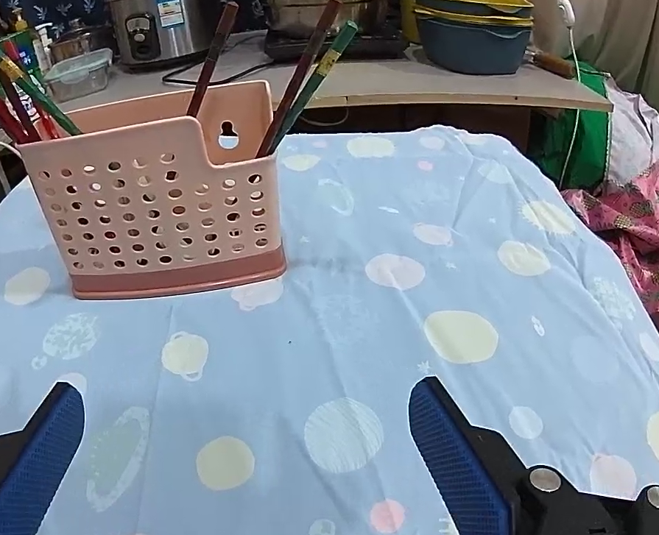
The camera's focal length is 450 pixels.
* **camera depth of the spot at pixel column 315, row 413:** 26.5 cm
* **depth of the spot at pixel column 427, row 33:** 74.7 cm
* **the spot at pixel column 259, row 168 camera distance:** 30.9 cm
